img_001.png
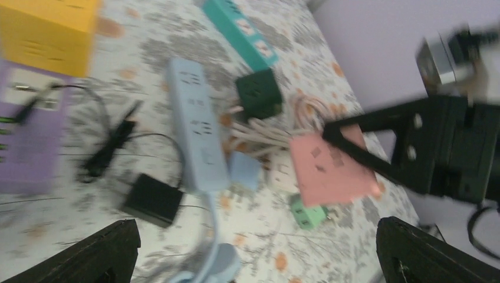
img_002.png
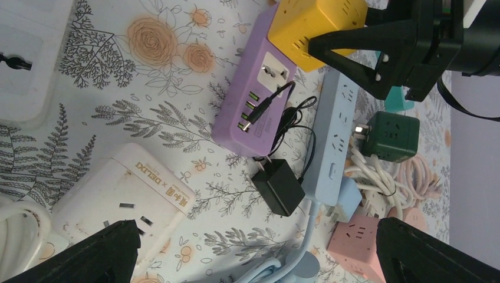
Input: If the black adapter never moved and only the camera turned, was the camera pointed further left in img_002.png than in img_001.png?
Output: Yes
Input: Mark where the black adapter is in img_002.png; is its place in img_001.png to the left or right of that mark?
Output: Left
